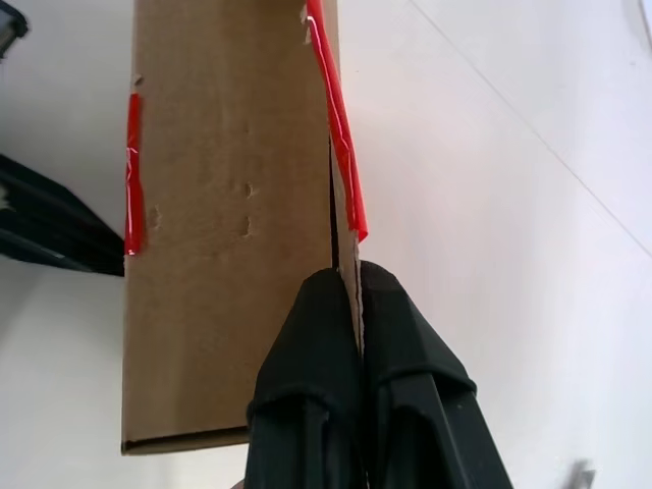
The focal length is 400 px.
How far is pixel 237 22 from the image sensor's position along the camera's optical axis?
0.123m

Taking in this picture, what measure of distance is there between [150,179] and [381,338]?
0.082 m

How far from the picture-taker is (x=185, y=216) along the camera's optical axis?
0.109 meters

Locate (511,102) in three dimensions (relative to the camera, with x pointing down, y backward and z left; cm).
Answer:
(-10.1, -29.1, -14.0)

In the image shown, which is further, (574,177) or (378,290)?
(574,177)

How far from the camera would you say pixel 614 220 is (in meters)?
0.312

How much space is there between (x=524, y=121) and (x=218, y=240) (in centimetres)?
27.2

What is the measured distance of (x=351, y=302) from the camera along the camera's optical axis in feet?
0.237

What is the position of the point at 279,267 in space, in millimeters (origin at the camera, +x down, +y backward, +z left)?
(7, -102, 10)

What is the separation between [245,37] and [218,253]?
0.068m

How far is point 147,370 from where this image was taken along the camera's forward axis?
0.098 metres

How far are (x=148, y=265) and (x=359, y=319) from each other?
2.55 inches

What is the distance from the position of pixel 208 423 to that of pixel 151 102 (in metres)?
0.091

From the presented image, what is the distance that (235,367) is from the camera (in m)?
0.095

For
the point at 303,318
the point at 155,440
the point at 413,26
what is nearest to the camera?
the point at 303,318

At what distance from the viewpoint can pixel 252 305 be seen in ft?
0.326

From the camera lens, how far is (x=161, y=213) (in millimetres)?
110

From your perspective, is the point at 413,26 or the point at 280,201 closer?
the point at 280,201

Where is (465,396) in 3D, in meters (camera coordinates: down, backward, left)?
(0.024, -0.062, -0.022)

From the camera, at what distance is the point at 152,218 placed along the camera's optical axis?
110 millimetres

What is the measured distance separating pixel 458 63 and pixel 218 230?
0.244m

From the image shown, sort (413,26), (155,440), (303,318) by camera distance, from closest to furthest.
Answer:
(303,318) → (155,440) → (413,26)

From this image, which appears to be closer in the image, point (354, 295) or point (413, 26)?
point (354, 295)
